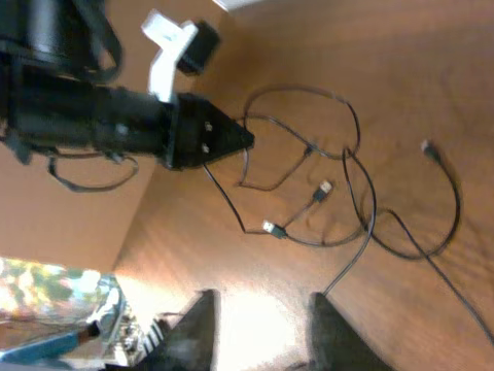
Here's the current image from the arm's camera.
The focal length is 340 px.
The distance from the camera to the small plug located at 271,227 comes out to 515 millimetres.
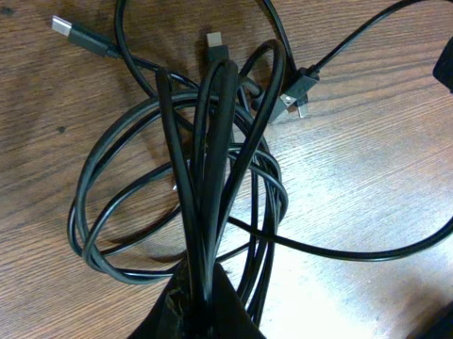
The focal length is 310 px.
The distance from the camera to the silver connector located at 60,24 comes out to 124 millimetres.
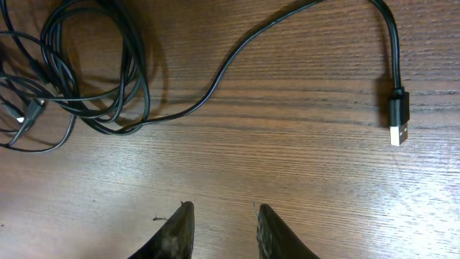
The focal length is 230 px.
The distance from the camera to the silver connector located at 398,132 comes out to 135 millimetres.
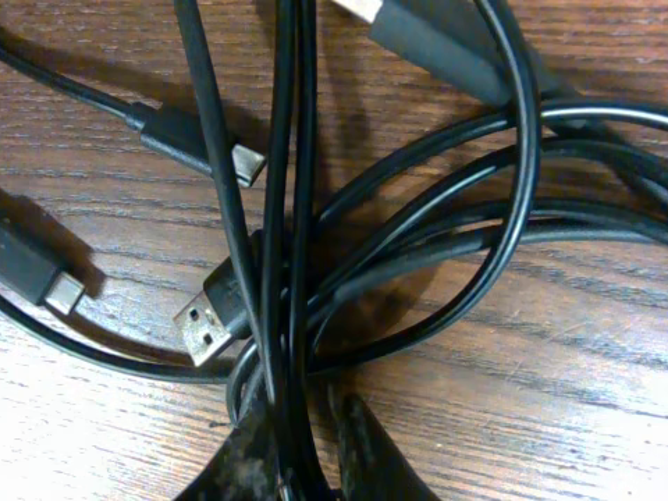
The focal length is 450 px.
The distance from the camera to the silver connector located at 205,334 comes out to 100 millimetres.
